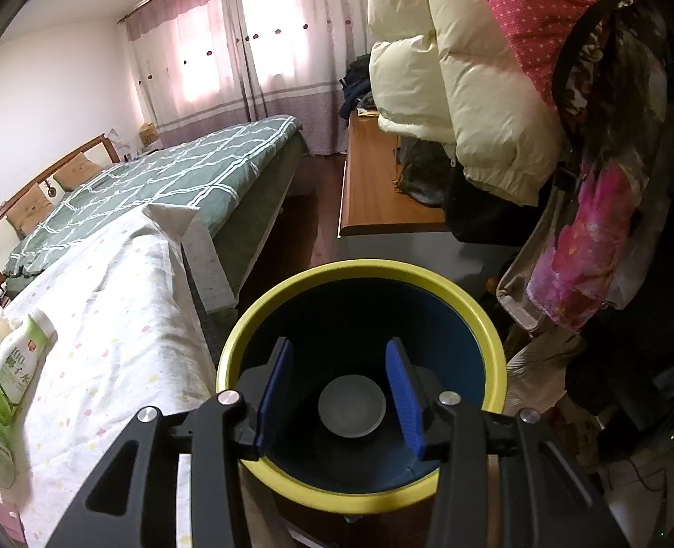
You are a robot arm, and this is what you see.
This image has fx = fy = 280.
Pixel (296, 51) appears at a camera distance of 205 cm.
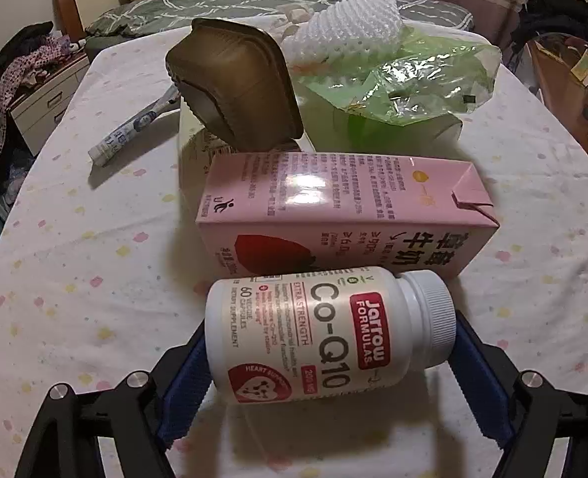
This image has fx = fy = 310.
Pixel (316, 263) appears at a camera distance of 12 cm.
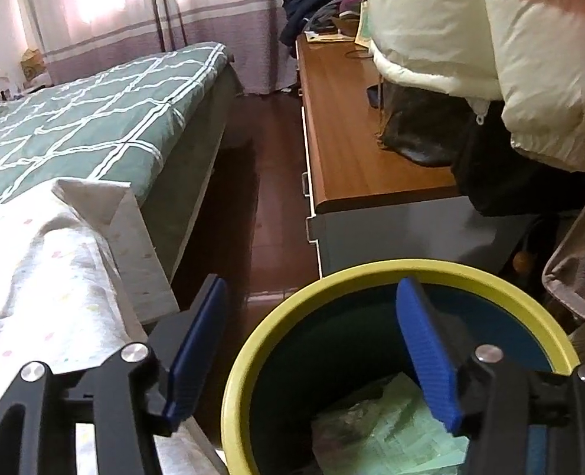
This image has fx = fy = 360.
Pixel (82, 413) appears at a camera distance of 7 cm.
